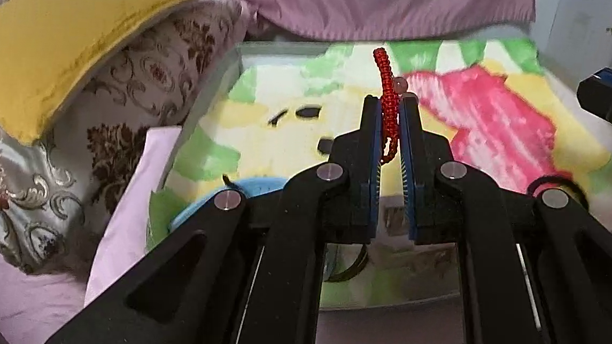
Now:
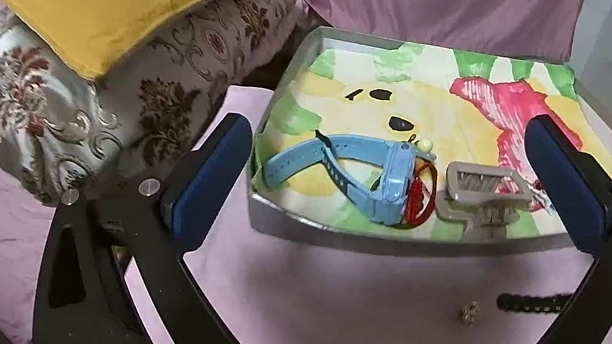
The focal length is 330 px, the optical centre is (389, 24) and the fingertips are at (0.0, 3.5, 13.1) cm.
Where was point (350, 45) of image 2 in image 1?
[273, 59]
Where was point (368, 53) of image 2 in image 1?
[292, 64]
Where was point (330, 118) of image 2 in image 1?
[252, 151]
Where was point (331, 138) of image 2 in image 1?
[241, 183]
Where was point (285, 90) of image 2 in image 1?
[194, 129]
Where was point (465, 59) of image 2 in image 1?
[404, 51]
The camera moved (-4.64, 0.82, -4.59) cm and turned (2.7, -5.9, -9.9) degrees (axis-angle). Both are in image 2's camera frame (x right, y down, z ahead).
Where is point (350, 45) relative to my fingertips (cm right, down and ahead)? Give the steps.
Match in image 1: (273, 59)
Lens distortion: too large to triangulate
Estimated depth ~ 37.4 cm
Right of the camera = (x - centre x) * depth / focal length = (350 - 389) * 37.4 / 330 = -4.4 cm
Down from the camera = (y - centre y) * depth / focal length = (45 - 24) * 37.4 / 330 = 2.4 cm
From the fingertips = (right, down, depth) - fingertips = (-4.4, 2.4, 37.4) - (0.0, 3.5, 13.1) = (-4.4, -1.1, 24.3) cm
Is that point where the fingertips would close? no
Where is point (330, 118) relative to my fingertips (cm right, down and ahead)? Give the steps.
Match in image 1: (252, 151)
Lens distortion: too large to triangulate
Estimated depth ~ 26.9 cm
Right of the camera ~ -5.0 cm
Down from the camera ~ 8.0 cm
From the fingertips = (right, down, depth) - fingertips = (-5.0, 8.0, 26.9) - (0.0, 3.5, 13.1) = (-5.0, 4.5, 13.8) cm
Is that point where the fingertips would close? no
